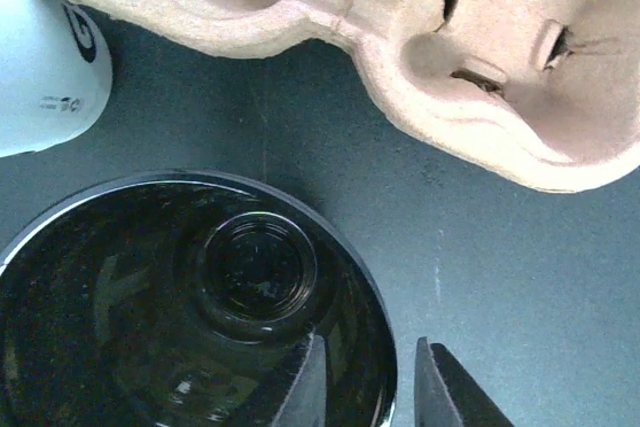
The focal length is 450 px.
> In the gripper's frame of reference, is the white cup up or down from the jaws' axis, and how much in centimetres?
up 5.6
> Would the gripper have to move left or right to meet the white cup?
left
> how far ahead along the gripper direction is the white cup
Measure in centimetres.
6.6
